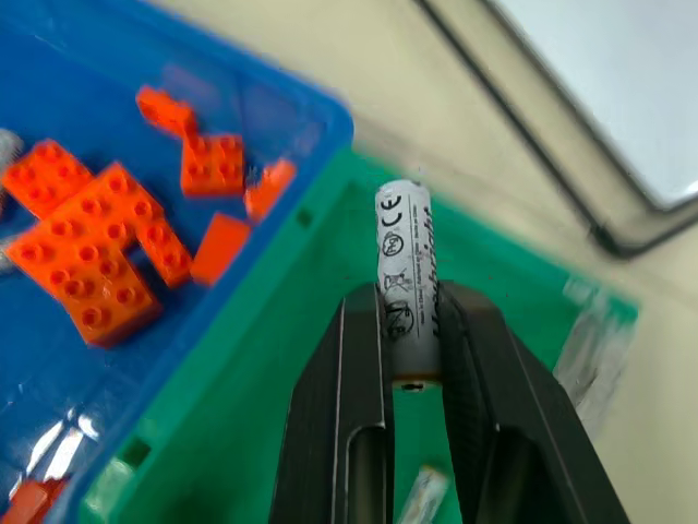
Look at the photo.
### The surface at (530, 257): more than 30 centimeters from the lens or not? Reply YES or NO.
NO

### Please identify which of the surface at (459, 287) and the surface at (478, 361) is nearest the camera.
surface at (478, 361)

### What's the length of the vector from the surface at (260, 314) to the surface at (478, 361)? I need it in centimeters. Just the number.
9.2

